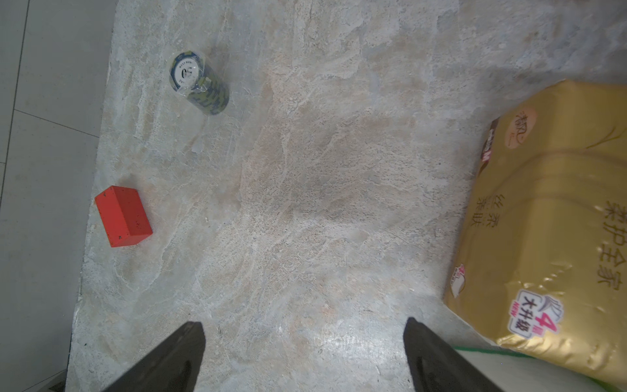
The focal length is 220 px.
Q: Cropping in from just one edge, from which edge, top or bottom, would the red block at pixel (x=122, y=216) survive longer than the small patterned cylinder at pixel (x=198, y=81)?
A: Top.
Q: Would the small patterned cylinder at pixel (x=198, y=81) survive a crop that discards everything to the left of the gripper?
A: No.
Q: If the photo were rotated 90 degrees clockwise, which would be further right: the small patterned cylinder at pixel (x=198, y=81) or the red block at pixel (x=122, y=216)?
A: The small patterned cylinder.
